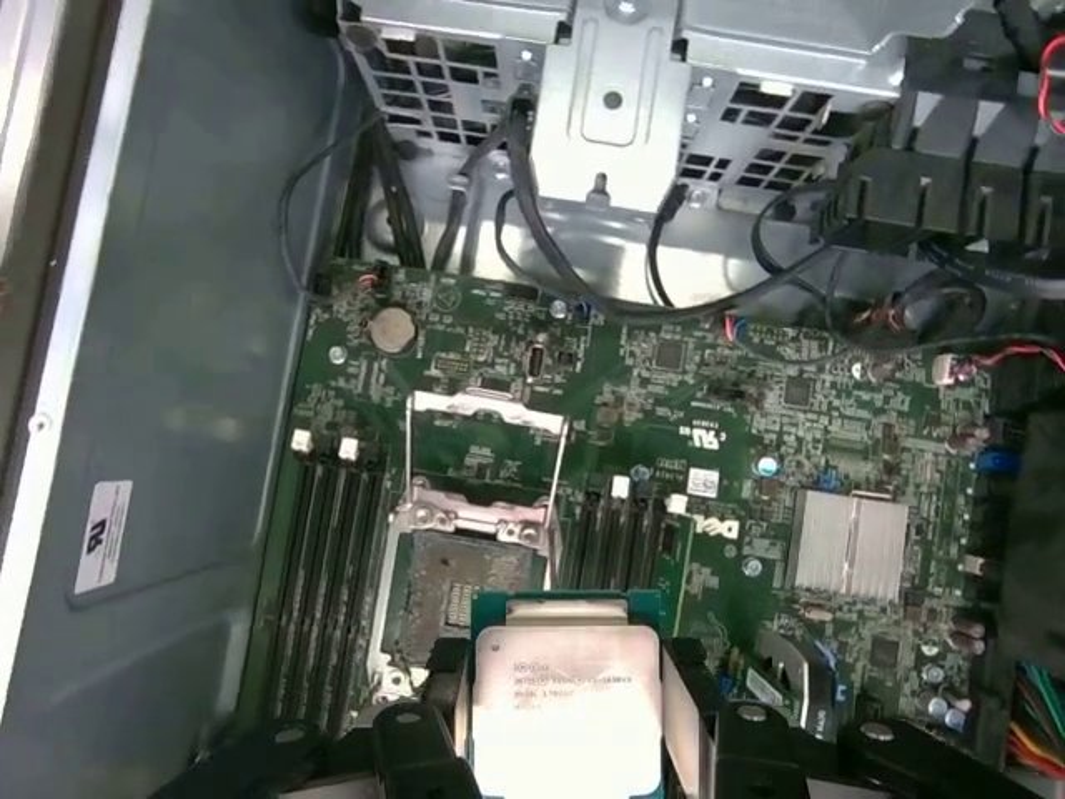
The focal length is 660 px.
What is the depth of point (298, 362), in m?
0.298
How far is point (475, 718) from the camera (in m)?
0.150
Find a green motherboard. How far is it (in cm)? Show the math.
Pixel: (789, 500)
Endpoints: (276, 488), (961, 569)
Apparent size = sqrt((961 - 276)^2 + (569 - 488)^2) = 690 px
True size: about 30.1 cm
Distance = focal length * true size / apparent size = 660 * 30.1 / 690 = 28.8 cm
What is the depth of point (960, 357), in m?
0.287
